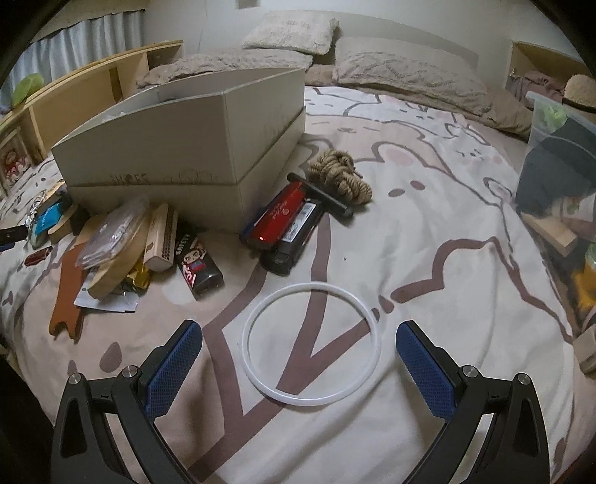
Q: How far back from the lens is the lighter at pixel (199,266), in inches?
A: Its depth is about 6.0 inches.
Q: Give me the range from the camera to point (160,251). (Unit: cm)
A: Depth: 14.9 centimeters.
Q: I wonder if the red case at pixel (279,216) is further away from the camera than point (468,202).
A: no
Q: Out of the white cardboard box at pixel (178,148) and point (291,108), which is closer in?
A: The white cardboard box at pixel (178,148), it seems.
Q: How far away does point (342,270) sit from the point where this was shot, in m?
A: It's about 0.165 meters away.
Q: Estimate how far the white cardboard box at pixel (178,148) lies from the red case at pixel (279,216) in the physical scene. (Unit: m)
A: Roughly 0.097 meters in a straight line.
